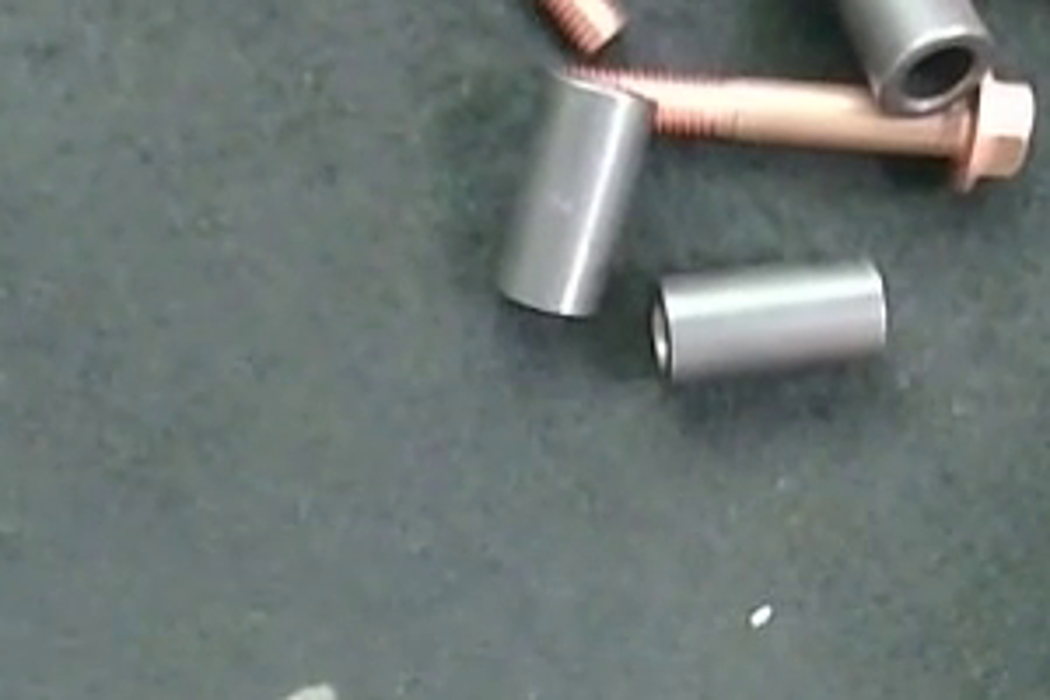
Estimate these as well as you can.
the stray sleeve depth estimate - 243mm
the nearby bolt depth estimate - 244mm
the stray sleeve size along longest axis - 37mm
gripper opening for the stray sleeve - 15mm
point-to-point distance the stray sleeve @ column 764, row 323–the nearby bolt @ column 785, row 110 - 33mm
